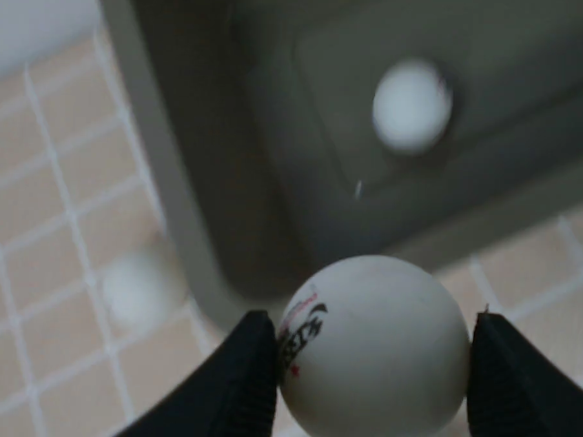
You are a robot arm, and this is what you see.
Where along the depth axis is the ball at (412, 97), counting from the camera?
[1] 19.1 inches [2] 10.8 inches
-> [2] 10.8 inches
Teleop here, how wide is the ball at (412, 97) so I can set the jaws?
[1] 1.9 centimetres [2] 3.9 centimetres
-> [2] 3.9 centimetres
